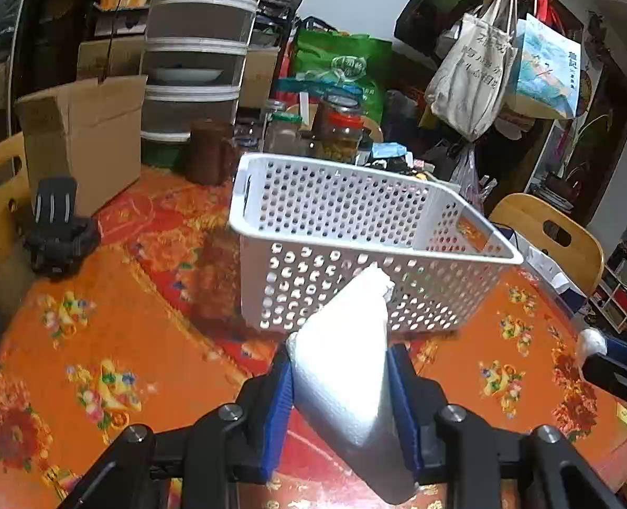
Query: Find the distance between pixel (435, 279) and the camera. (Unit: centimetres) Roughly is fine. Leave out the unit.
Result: 29
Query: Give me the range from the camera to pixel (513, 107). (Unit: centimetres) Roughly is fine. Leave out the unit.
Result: 82
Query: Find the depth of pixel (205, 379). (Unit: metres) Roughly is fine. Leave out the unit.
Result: 0.26
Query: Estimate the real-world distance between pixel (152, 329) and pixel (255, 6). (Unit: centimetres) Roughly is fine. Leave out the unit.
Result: 64
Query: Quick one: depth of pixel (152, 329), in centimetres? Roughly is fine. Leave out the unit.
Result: 29
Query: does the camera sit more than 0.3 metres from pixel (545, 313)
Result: Yes.
